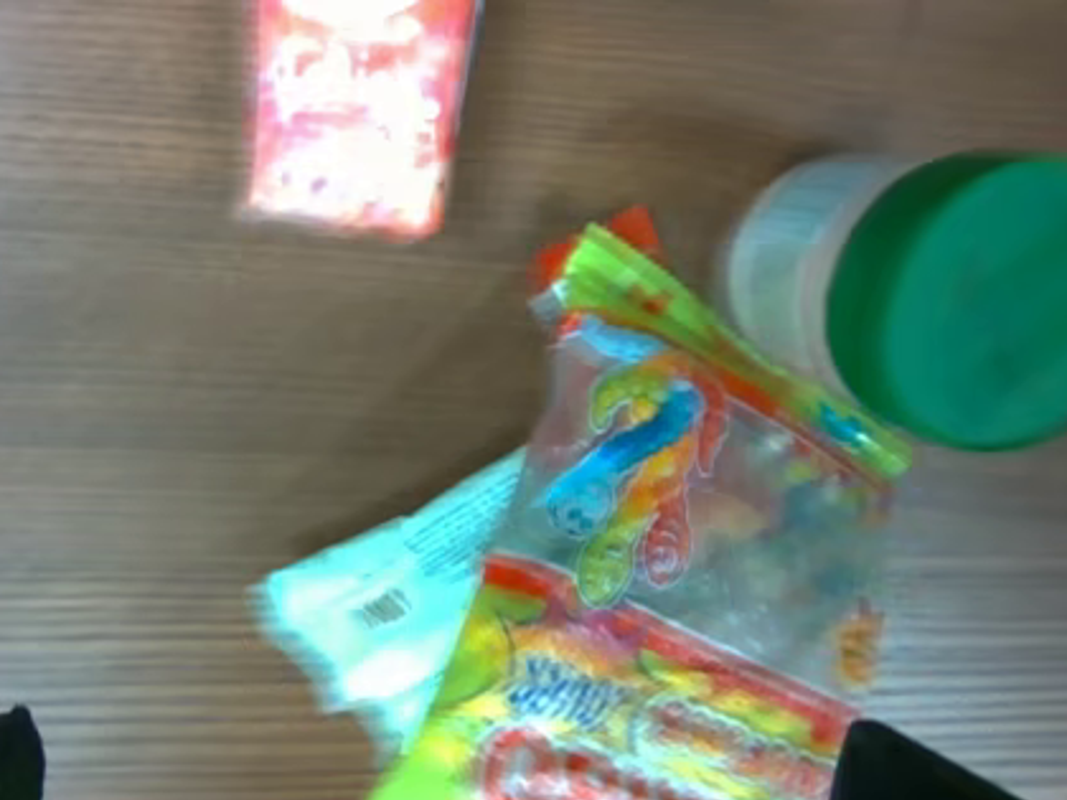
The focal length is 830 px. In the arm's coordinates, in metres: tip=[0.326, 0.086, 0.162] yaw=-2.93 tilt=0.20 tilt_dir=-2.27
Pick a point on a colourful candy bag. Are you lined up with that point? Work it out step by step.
Colourful candy bag: pixel (362, 59)
Where the gripper would land: (351, 403)
Gap right in the image: about 0.003 m
Gap up in the image: about 0.094 m
Image right, in the arm's axes = (cos(yaw), sin(yaw)) = (cos(-2.93), sin(-2.93)) = (-0.978, -0.210)
Image up, in the arm's axes = (-sin(yaw), cos(yaw)) = (0.210, -0.978)
Move = gap right * image right + gap up * image up = 0.003 * (-0.978, -0.210) + 0.094 * (0.210, -0.978) = (0.017, -0.093) m
Target = tip + move = (0.326, 0.086) + (0.017, -0.093) = (0.343, -0.007) m
Distance to move = sqrt(0.017^2 + (-0.093)^2) = 0.095 m
Lined up (within 0.02 m)? 0.095 >= 0.02, so no
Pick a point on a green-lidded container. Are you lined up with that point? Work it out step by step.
Green-lidded container: pixel (948, 280)
Where the gripper would land: (351, 403)
Gap right in the image: about 0.125 m
Gap up in the image: about 0.046 m
Image right, in the arm's axes = (cos(yaw), sin(yaw)) = (cos(-2.93), sin(-2.93)) = (-0.978, -0.210)
Image up, in the arm's axes = (-sin(yaw), cos(yaw)) = (0.210, -0.978)
Move = gap right * image right + gap up * image up = 0.125 * (-0.978, -0.210) + 0.046 * (0.210, -0.978) = (-0.113, -0.071) m
Target = tip + move = (0.326, 0.086) + (-0.113, -0.071) = (0.213, 0.015) m
Distance to move = sqrt((-0.113)^2 + (-0.071)^2) = 0.133 m
Lined up (within 0.02 m)? 0.133 >= 0.02, so no
